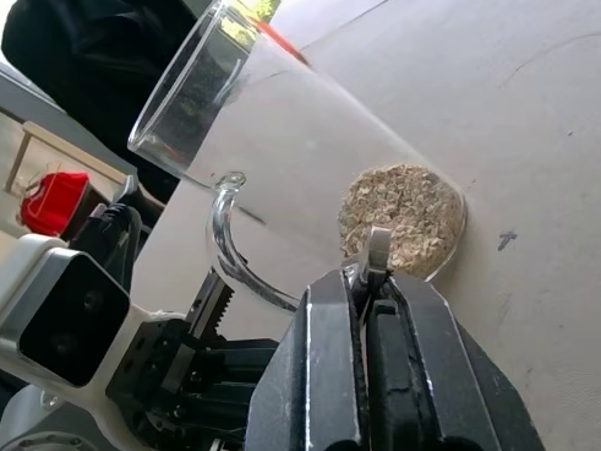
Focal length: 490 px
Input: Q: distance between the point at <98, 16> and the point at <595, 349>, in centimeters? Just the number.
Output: 90.5
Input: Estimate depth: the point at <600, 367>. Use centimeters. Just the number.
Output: 13.8
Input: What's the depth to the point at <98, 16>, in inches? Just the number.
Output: 33.1
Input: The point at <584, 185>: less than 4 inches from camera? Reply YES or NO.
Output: NO
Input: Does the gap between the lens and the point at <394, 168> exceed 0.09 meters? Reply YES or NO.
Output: YES
